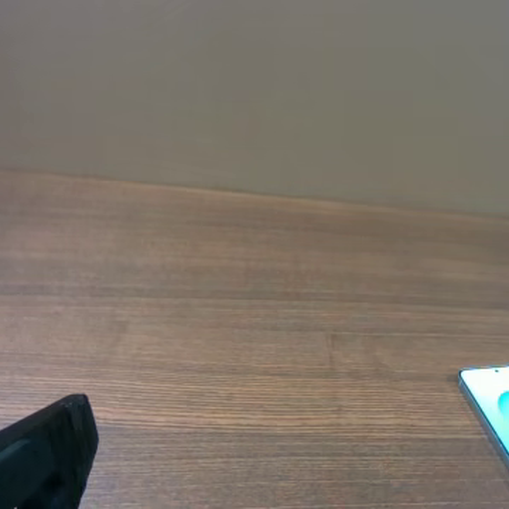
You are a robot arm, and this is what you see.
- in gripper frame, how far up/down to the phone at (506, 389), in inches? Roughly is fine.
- down: 7 inches
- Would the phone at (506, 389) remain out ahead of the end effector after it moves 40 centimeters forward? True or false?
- false
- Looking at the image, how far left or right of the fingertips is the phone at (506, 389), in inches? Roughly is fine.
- right: 6 inches
